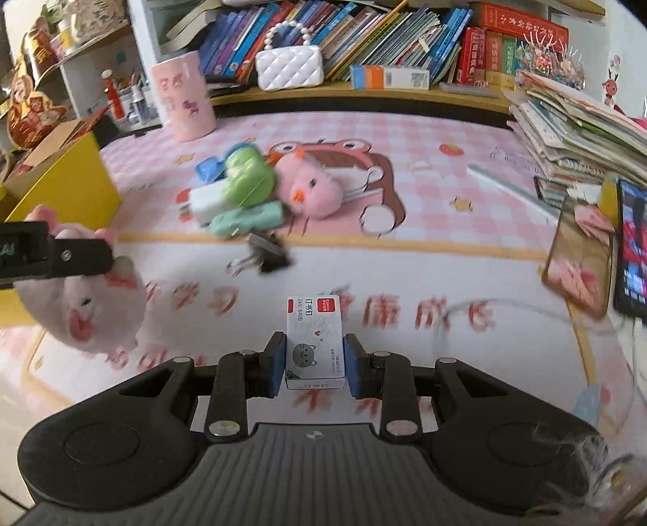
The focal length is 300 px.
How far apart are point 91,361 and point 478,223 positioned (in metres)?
0.380

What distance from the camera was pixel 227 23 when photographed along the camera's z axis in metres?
0.463

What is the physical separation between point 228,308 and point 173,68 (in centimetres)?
43.1

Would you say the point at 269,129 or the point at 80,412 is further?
the point at 269,129

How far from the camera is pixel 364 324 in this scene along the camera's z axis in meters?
0.206

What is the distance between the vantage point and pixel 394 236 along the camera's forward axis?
0.263m

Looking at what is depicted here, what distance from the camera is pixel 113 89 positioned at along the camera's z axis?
0.516 m

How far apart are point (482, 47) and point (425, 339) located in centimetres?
60.1

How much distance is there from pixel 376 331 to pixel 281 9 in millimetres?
613

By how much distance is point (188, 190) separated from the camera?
0.356m

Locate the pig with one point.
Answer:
(85,311)

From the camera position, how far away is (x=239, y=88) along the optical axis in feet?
1.777

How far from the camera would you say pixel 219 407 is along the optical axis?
0.210 feet

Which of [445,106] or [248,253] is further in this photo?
[445,106]

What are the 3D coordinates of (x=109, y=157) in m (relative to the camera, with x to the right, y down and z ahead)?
(-0.458, -0.252, 0.531)

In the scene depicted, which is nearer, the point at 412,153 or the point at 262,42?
the point at 412,153

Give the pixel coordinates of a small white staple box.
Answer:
(316, 344)

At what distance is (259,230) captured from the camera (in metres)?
0.274

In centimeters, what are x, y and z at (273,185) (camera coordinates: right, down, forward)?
(-3.7, -7.6, 26.7)
